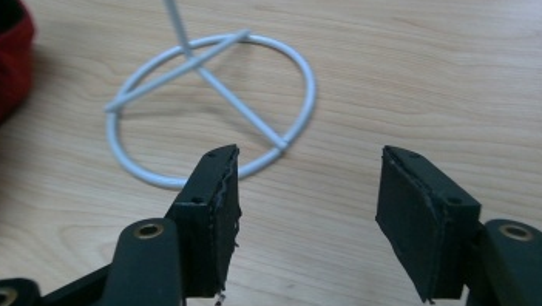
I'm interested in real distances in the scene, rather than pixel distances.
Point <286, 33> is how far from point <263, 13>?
3.8 centimeters
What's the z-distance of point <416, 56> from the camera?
22.0 centimeters
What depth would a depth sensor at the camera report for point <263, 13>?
28.0 centimeters
